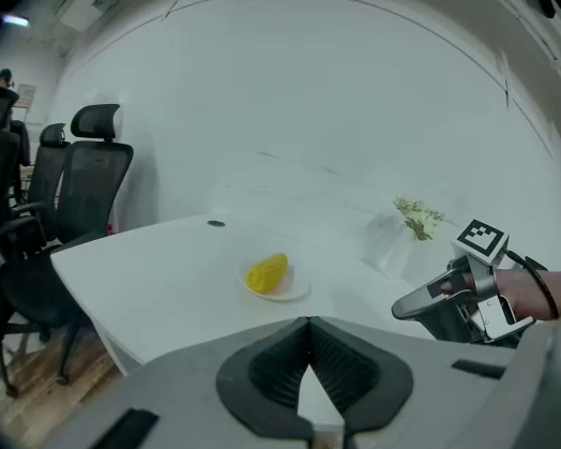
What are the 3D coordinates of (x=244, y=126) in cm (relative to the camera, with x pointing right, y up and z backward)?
(-17.1, 44.4, -69.1)

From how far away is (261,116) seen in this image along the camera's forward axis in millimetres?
669

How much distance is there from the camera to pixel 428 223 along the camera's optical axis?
17.06 inches

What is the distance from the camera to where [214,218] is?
0.72 metres

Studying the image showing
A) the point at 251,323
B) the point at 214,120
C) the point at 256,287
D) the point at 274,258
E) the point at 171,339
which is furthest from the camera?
the point at 214,120

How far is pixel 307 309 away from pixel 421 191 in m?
0.73

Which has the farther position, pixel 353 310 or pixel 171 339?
pixel 353 310

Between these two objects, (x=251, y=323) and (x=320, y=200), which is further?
(x=320, y=200)

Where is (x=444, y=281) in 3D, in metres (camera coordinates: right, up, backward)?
(0.218, -0.073, -0.143)

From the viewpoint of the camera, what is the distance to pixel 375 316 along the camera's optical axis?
287 millimetres

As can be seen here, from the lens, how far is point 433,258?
59.6 cm

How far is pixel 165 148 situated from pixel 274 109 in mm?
627

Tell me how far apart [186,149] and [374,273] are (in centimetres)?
105.6

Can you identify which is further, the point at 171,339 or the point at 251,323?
the point at 251,323

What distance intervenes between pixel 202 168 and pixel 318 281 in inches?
28.98

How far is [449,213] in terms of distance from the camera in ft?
1.80

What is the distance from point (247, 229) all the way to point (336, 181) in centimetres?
42.5

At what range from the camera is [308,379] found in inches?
5.59

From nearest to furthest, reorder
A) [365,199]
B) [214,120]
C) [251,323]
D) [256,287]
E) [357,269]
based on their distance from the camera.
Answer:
[251,323] < [256,287] < [357,269] < [365,199] < [214,120]

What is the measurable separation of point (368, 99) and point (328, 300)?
2.694 feet

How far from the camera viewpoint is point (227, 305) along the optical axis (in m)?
0.25

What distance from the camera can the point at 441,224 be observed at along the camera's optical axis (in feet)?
1.43

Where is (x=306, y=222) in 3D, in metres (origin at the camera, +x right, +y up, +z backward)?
(0.114, 0.010, -0.703)
